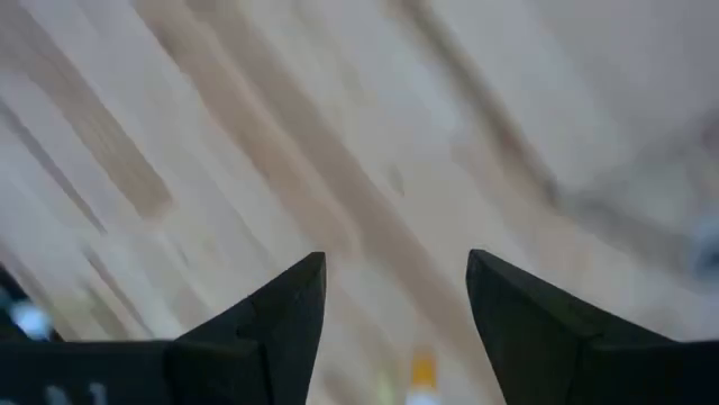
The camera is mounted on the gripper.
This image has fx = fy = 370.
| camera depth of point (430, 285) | 33.3 cm. |
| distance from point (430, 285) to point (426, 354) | 6.8 cm. |
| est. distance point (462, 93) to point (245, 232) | 24.0 cm. |
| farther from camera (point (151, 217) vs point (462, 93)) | Point (151, 217). |
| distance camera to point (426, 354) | 34.3 cm. |
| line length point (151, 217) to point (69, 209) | 10.6 cm. |
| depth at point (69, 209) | 40.2 cm. |
